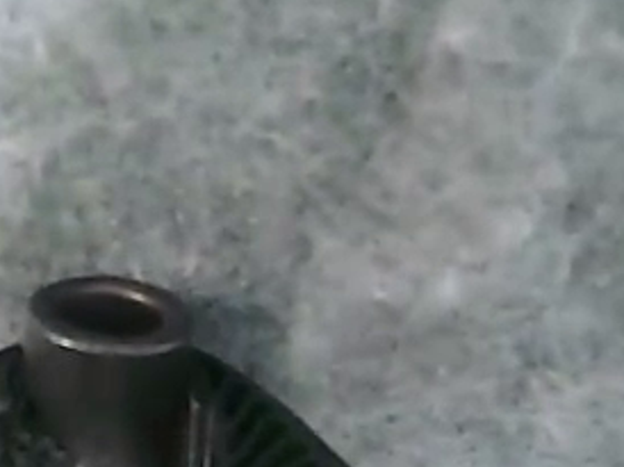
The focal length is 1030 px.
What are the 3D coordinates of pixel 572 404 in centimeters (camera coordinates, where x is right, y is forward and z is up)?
(3.1, 13.3, -2.1)

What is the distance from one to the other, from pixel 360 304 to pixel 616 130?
0.110 feet

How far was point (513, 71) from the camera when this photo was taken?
0.375 ft

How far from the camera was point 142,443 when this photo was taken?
0.109 meters

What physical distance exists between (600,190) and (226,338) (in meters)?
0.045

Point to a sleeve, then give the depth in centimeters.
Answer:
(105, 336), 10.5 centimeters

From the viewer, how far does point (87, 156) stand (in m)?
0.112

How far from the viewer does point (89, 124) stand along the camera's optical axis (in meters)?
0.111

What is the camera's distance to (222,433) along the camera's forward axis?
10.9 centimetres

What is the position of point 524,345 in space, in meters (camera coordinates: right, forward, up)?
(0.025, 0.128, -0.013)

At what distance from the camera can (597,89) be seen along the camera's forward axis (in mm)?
116

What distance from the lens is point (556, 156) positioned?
0.119m

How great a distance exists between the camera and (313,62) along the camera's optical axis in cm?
11.1
